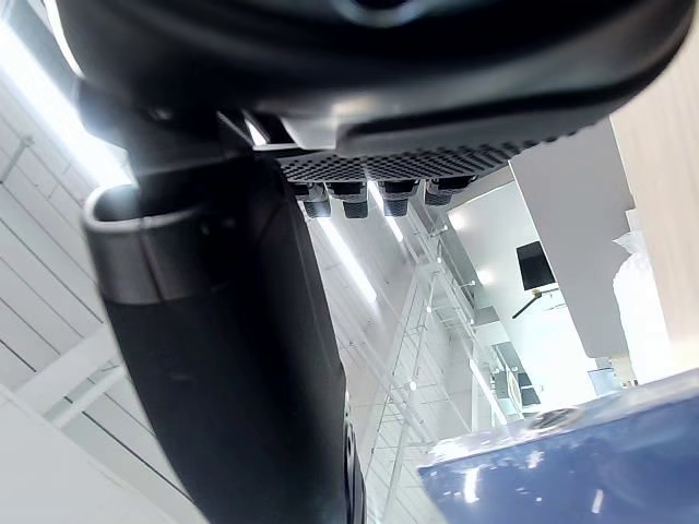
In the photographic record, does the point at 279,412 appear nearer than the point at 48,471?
Yes

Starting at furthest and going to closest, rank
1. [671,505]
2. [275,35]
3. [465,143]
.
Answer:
[671,505]
[465,143]
[275,35]

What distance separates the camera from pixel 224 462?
0.063 m

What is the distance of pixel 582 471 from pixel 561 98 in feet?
0.454

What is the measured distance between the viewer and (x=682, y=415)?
11.6cm

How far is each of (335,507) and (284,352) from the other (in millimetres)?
42

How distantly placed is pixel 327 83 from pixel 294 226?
0.086 feet

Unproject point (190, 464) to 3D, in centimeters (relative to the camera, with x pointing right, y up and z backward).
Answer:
(-3.3, -3.9, -6.5)

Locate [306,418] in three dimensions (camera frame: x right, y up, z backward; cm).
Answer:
(-1.0, -3.0, -6.6)

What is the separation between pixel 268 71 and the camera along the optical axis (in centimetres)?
4.7

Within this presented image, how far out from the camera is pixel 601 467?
12.3 centimetres

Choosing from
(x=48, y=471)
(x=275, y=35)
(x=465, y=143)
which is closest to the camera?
(x=275, y=35)

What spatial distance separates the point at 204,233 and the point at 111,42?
3.0 centimetres

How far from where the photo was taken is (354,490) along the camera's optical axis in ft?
0.317

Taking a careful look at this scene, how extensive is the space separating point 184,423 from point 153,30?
0.211 feet

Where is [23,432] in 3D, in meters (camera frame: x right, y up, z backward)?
(-1.368, -0.683, -1.316)

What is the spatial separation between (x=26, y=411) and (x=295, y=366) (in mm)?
1982

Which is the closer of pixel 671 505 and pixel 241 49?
pixel 241 49

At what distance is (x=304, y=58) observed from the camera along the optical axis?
0.150 feet

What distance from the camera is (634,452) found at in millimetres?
119

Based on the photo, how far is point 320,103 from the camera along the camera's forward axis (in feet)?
0.171

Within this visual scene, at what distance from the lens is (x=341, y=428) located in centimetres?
8.2

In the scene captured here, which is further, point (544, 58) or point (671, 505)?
point (671, 505)
